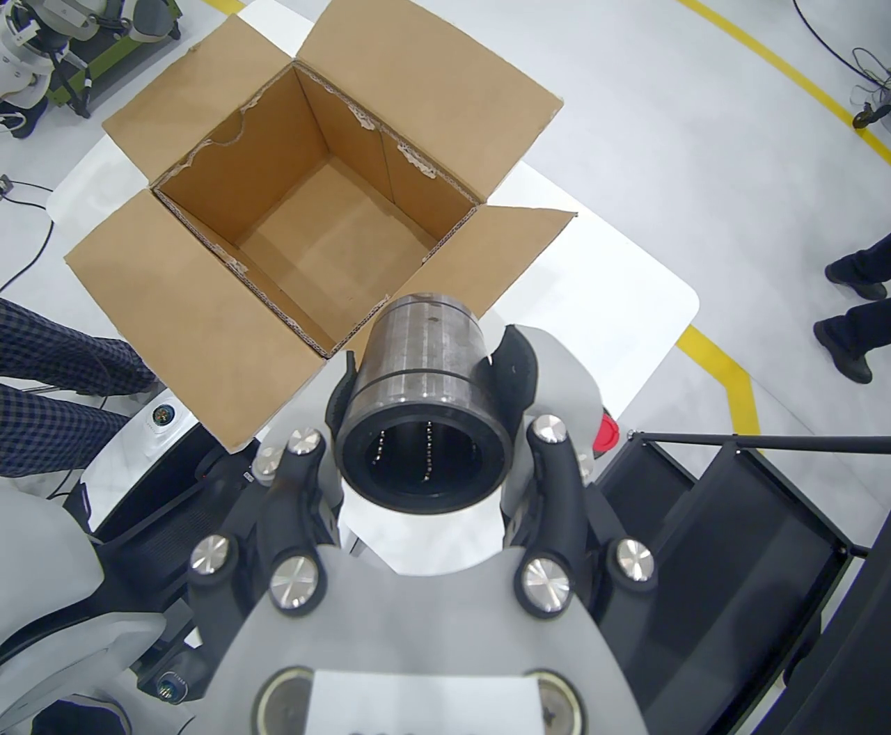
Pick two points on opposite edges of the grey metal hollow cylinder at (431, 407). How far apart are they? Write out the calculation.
Actual span ≈ 4.9 cm
Opposite edges: (355, 381), (509, 434)
Span in the image = √((509 - 355)² + (434 - 381)²) = 163 px
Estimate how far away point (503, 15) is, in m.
1.365
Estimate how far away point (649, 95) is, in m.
1.257
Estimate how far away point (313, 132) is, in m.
0.474
